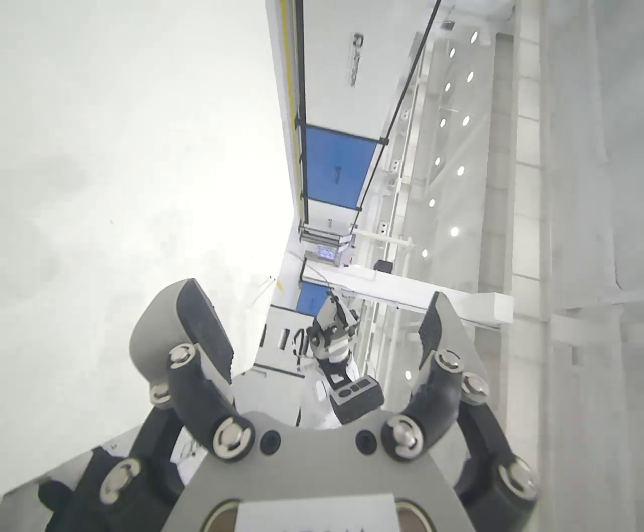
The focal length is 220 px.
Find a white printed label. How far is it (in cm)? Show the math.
Position in the image: (365, 512)
Edge pixels: (238, 512), (396, 512)
Size in pixels = 396 − 238 = 158 px
Real size ≈ 3.3 cm
Distance from the camera = focal length × real size ÷ size in pixels = 220 × 3.3 ÷ 158 = 4.6 cm
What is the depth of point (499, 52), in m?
3.81
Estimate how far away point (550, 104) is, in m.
3.34
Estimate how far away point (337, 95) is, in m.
1.56
